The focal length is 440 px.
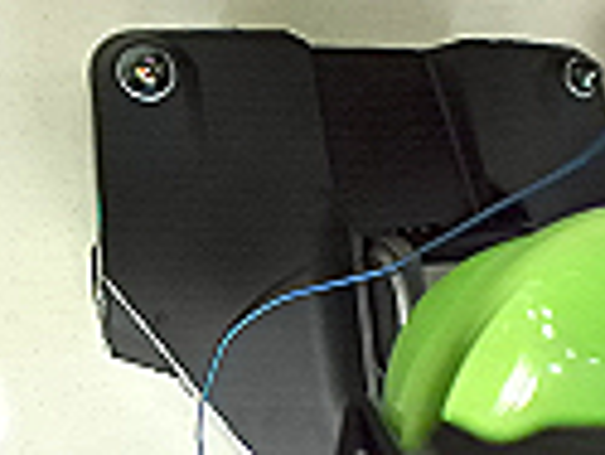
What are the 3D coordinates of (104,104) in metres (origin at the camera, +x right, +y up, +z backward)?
(-0.185, 0.115, -0.411)

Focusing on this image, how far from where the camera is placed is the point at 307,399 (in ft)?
1.280

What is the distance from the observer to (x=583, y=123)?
0.566 meters

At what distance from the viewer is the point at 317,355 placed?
397 millimetres

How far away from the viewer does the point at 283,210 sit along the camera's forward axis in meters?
0.425

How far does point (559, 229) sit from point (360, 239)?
0.245 m

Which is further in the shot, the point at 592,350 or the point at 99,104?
the point at 99,104

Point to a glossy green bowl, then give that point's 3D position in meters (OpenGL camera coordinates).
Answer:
(583,346), at (0.099, -0.042, -0.154)

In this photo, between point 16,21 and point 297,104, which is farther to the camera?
point 16,21

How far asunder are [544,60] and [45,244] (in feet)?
2.437

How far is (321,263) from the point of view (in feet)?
1.361

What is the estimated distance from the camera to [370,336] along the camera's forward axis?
37.8 cm

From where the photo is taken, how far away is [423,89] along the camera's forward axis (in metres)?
0.553

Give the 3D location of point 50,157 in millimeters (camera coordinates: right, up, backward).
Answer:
(-382, 107, -668)

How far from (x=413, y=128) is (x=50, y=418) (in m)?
0.648

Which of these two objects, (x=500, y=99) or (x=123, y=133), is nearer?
(x=123, y=133)

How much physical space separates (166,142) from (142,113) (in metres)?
0.036

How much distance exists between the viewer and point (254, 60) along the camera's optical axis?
0.455m
